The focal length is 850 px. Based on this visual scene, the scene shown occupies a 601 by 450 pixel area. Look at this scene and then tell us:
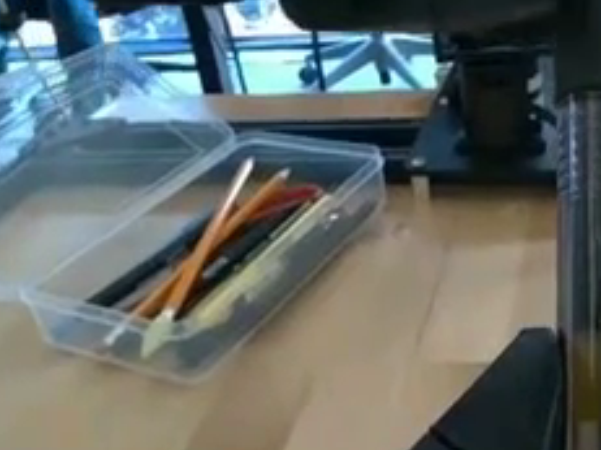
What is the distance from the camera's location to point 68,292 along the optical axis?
56.7cm

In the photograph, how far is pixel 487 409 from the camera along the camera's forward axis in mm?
76

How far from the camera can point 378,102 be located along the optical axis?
0.713m

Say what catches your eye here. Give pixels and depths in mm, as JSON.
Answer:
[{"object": "grey pen", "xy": [597, 183], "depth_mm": 100}]

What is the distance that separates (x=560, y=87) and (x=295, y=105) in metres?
0.631

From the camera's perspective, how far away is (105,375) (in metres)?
0.482

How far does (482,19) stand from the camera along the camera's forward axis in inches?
5.51

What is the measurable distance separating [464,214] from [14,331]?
28.4 centimetres

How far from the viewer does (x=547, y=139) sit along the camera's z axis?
572mm

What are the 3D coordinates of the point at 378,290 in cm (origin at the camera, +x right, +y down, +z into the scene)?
(4.8, 3.8, 50.3)

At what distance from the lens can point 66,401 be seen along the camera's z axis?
47.0 cm

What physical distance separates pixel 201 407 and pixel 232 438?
31 mm

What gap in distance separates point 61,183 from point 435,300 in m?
0.341

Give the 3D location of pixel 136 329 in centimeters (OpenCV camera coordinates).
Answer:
(-8.1, 5.4, 46.4)

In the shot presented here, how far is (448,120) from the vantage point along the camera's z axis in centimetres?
63.3
